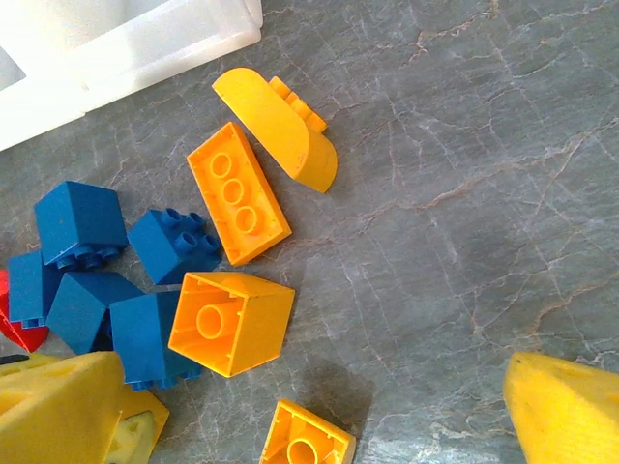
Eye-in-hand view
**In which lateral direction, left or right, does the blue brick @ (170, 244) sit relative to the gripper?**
left

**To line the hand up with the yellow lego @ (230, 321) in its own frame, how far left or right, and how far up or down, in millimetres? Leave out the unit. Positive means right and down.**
-32, 23

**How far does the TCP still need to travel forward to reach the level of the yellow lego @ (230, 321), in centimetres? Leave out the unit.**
4.7

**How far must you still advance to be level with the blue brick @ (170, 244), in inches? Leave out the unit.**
3.3

